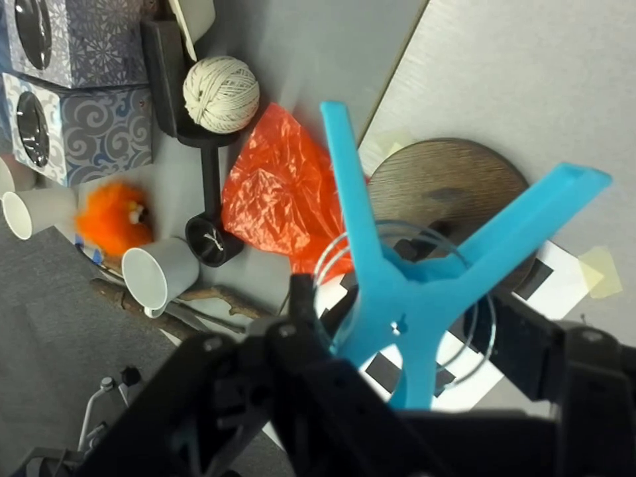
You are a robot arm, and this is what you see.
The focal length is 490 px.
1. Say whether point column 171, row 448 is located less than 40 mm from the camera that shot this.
no
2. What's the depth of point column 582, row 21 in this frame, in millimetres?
377
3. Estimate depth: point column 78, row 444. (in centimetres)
312.8
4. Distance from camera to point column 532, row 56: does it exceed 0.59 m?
no
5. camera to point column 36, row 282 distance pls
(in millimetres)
2758
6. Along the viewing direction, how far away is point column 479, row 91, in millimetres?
432
